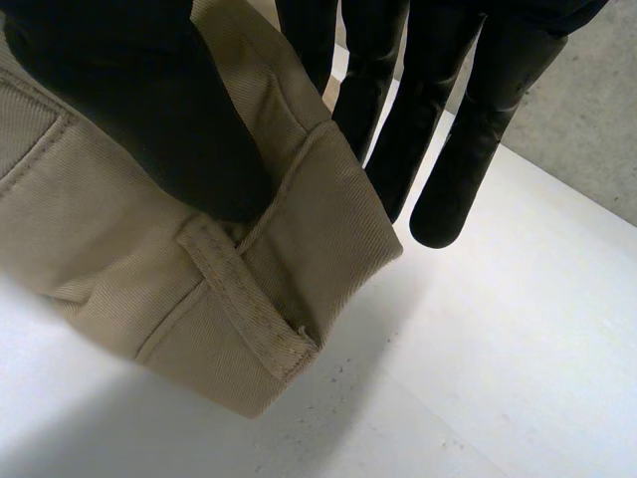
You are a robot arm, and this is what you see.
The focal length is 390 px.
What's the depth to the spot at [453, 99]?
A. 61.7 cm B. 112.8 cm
A.
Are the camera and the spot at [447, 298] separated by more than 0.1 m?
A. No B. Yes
B.
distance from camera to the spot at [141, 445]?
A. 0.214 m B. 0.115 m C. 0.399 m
B.
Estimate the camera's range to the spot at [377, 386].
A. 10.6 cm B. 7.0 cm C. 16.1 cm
C.
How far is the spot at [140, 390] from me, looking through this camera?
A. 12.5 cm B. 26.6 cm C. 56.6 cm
A.
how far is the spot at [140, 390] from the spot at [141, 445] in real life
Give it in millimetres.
17 mm
